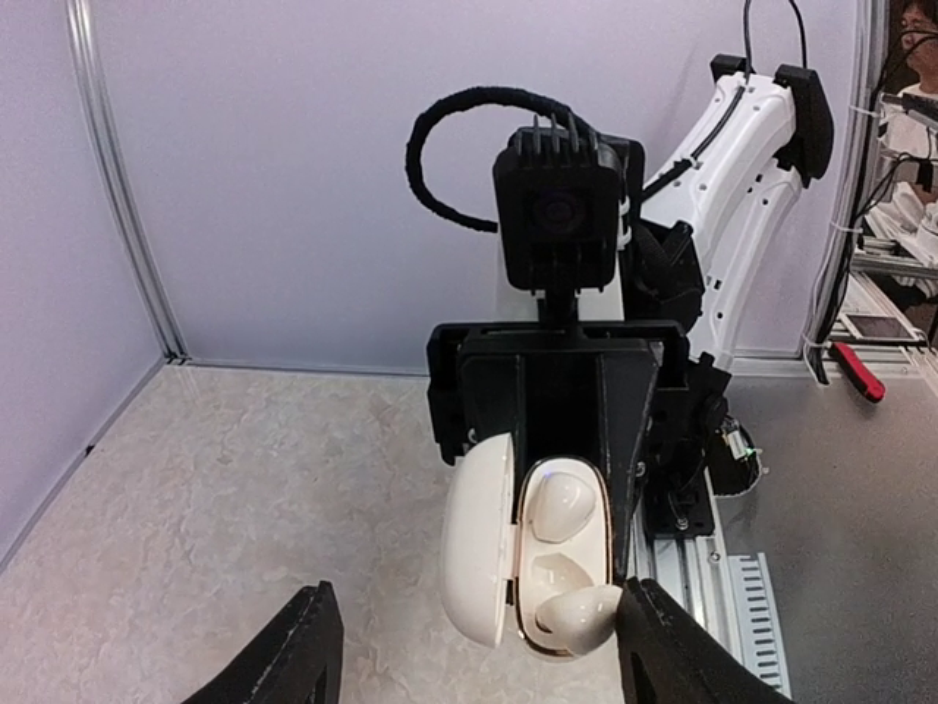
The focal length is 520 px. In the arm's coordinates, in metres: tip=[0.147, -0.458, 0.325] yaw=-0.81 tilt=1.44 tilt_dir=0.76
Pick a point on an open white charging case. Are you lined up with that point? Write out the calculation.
Open white charging case: pixel (563, 563)
Where the gripper would land if it went straight down: (478, 619)
Offset right in the picture ≈ 0.019 m
Offset up in the picture ≈ 0.016 m
Picture right, in the arm's axes = (cos(yaw), sin(yaw)) = (cos(-0.81), sin(-0.81)) = (0.689, -0.724)
Picture up, in the arm's axes = (-sin(yaw), cos(yaw)) = (0.724, 0.689)
Move = offset right × picture right + offset up × picture up = 0.019 × (0.689, -0.724) + 0.016 × (0.724, 0.689) = (0.025, -0.003) m
Goal = tip + move = (0.147, -0.458) + (0.025, -0.003) = (0.172, -0.461) m
Distance to move = √(0.025² + (-0.003)²) = 0.025 m
Lined up (within 0.02 m)? 0.025 ≥ 0.02, so no
